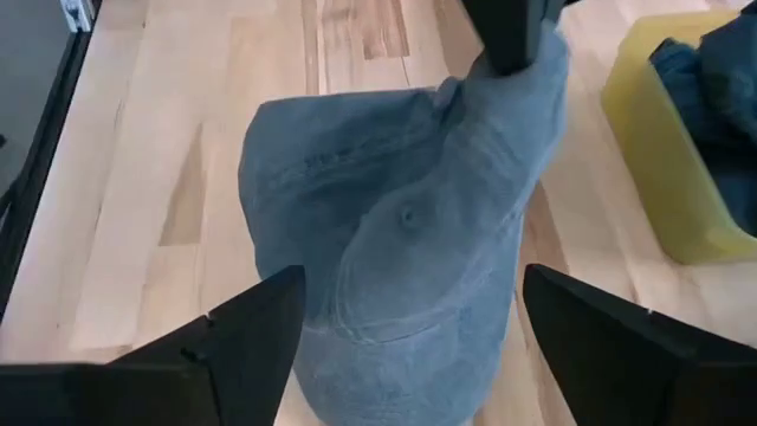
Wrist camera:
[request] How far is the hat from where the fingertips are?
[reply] 1.9 centimetres.
